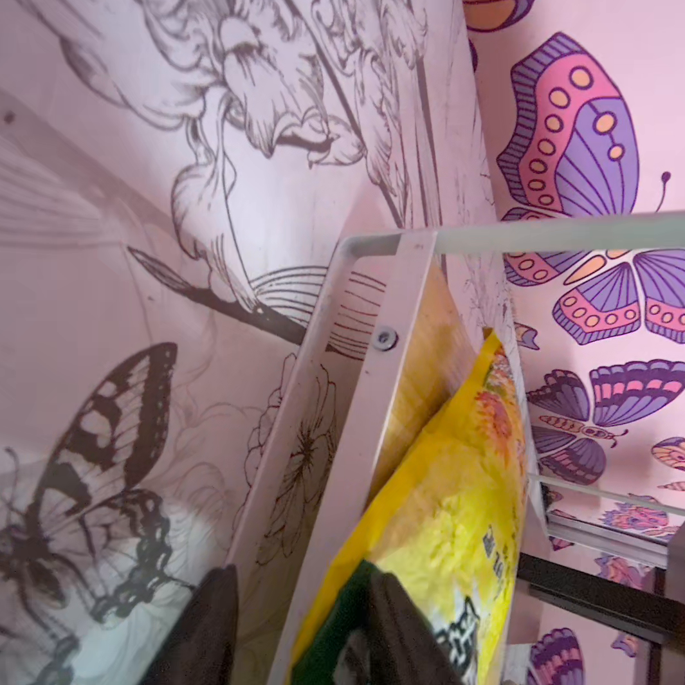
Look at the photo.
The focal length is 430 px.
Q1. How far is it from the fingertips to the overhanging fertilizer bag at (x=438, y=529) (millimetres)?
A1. 42 mm.

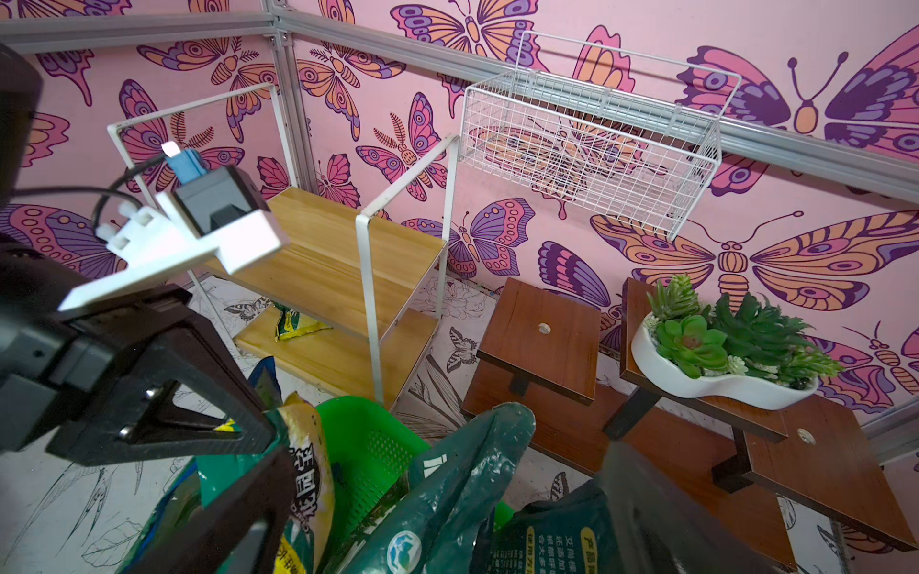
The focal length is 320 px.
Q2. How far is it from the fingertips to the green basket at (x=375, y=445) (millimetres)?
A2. 388 mm.

